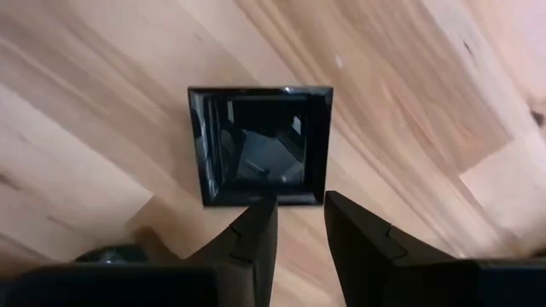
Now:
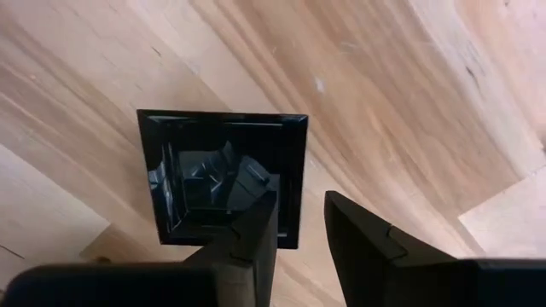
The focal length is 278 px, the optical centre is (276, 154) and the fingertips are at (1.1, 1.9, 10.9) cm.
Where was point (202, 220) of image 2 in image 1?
[239, 188]
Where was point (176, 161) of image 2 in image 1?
[216, 133]
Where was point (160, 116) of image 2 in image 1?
[204, 92]
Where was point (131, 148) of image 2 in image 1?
[173, 123]
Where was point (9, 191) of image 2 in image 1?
[66, 168]
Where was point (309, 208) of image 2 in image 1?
[332, 176]
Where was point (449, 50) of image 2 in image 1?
[448, 28]
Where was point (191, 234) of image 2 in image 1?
[230, 200]
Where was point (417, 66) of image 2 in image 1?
[422, 42]
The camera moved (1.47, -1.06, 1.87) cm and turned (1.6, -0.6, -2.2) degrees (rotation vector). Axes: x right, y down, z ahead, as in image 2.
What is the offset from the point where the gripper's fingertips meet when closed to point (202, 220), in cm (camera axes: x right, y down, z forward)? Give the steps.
In image 1: (239, 188)
Lens distortion: small
Corrected for the turn = (239, 188) rotated by (-1.6, 0.6, 2.2) degrees = (240, 194)
Parallax in x = 240 − 202 = 38 px
Pixels from centre = 240 − 276 = -36 px
Depth = (focal length × move right − pixels from centre × move ahead) / parallax = (278 × 1.47 − (-36) × 1.87) / 38 = (408.66 − (-67.32)) / 38 = 475.98 / 38 = 12.5 cm
Right of the camera = (x − centre x) × depth / focal length = (202 − 276) × 12.5 / 278 = -3.3 cm
Down from the camera = (y − centre y) × depth / focal length = (220 − 154) × 12.5 / 278 = 3.0 cm
From the fingertips = (right, down, depth) − fingertips = (-3.3, 3.0, 12.5) − (1.1, 1.9, 10.9) = (-4.4, 1.1, 1.6) cm
Is that point where the fingertips would close? maybe
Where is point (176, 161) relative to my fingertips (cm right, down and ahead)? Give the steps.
In image 1: (216, 133)
Lens distortion: small
Corrected for the turn = (216, 133) rotated by (-1.6, 0.6, 2.2) degrees = (220, 139)
Parallax in x = 220 − 176 = 44 px
Pixels from centre = 220 − 276 = -56 px
Depth = (focal length × move right − pixels from centre × move ahead) / parallax = (278 × 1.47 − (-56) × 1.87) / 44 = (408.66 − (-104.72)) / 44 = 513.38 / 44 = 11.7 cm
Right of the camera = (x − centre x) × depth / focal length = (176 − 276) × 11.7 / 278 = -4.2 cm
Down from the camera = (y − centre y) × depth / focal length = (161 − 154) × 11.7 / 278 = 0.3 cm
From the fingertips = (right, down, depth) − fingertips = (-4.2, 0.3, 11.7) − (1.1, 1.9, 10.9) = (-5.3, -1.6, 0.8) cm
Is that point where the fingertips would close? no
